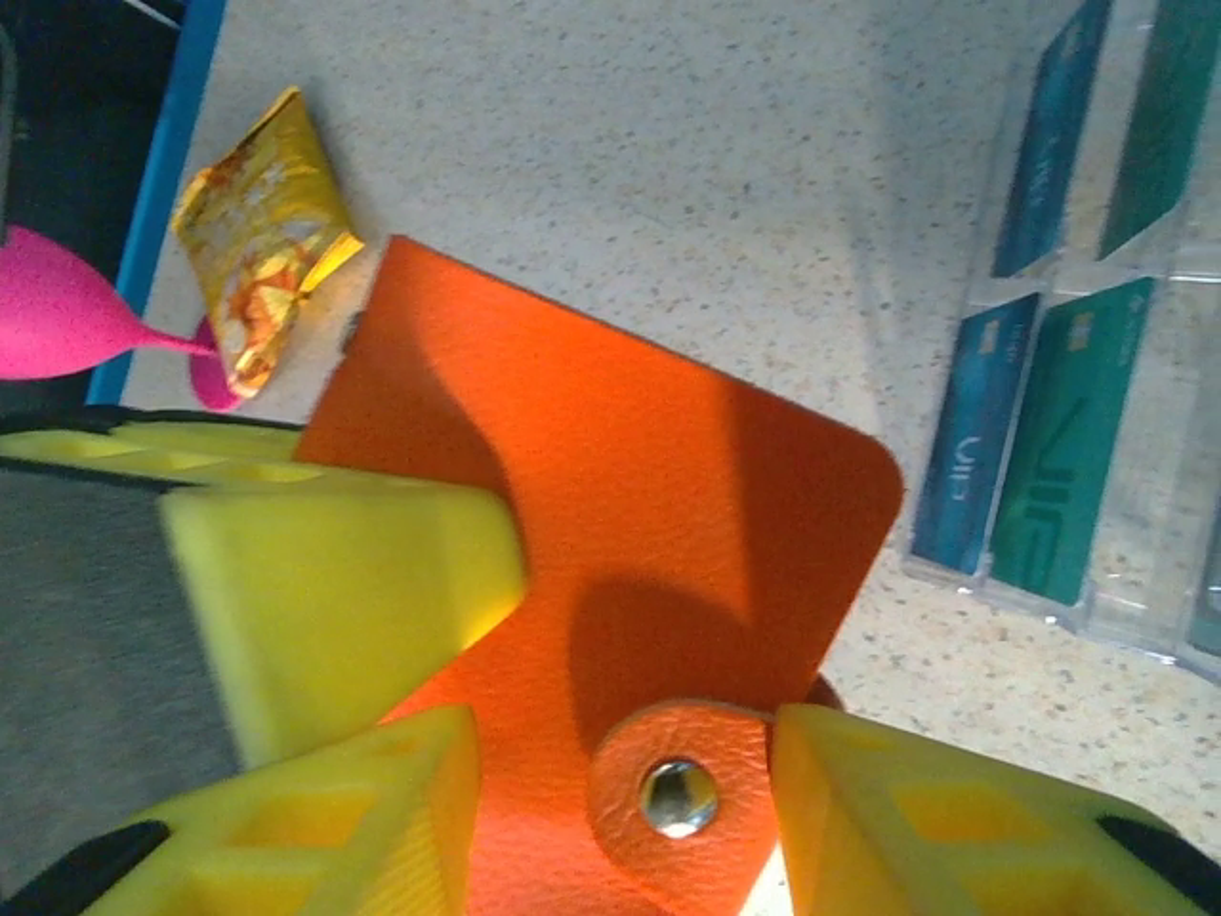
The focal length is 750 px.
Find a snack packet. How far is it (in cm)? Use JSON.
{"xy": [260, 220], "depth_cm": 42.9}
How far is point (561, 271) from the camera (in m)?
0.359
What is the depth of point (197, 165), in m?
0.519
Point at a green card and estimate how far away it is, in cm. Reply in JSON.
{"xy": [1088, 344], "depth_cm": 20.4}
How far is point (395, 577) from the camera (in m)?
0.084
